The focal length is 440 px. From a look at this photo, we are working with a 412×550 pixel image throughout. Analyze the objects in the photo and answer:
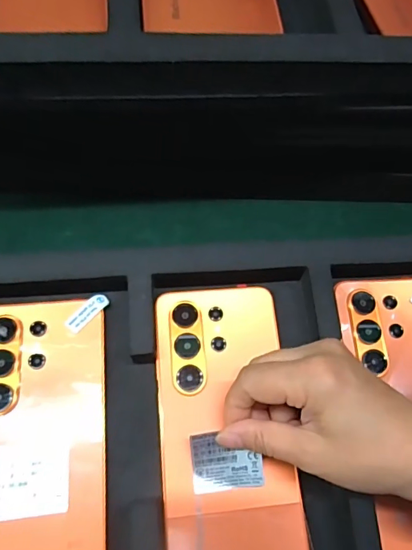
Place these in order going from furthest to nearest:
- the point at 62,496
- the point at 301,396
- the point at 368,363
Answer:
1. the point at 368,363
2. the point at 62,496
3. the point at 301,396

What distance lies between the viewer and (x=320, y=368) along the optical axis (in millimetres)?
209

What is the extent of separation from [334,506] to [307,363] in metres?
0.10

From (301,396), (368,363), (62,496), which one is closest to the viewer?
(301,396)

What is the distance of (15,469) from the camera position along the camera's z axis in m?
0.25

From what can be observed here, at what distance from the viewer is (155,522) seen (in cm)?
23.7

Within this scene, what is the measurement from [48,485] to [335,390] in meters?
0.17

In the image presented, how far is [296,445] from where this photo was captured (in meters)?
0.22

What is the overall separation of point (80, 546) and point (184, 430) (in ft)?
0.26

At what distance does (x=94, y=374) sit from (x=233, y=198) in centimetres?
16.2

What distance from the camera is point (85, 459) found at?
0.25m

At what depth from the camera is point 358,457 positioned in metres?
0.20

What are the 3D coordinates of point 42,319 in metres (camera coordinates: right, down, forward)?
(-0.101, 0.028, 0.281)

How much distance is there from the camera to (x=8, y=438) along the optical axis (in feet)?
0.83

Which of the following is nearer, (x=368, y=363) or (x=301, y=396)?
(x=301, y=396)

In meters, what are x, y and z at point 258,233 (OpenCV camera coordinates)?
(0.040, -0.031, 0.336)

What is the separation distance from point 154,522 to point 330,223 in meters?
0.24

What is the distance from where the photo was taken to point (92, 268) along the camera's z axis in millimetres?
286

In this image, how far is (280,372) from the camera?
8.49 inches

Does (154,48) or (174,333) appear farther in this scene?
(174,333)

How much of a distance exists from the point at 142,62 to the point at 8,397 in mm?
196

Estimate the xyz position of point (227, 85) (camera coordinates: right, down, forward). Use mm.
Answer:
(12, -98, 235)

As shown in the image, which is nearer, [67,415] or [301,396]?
[301,396]
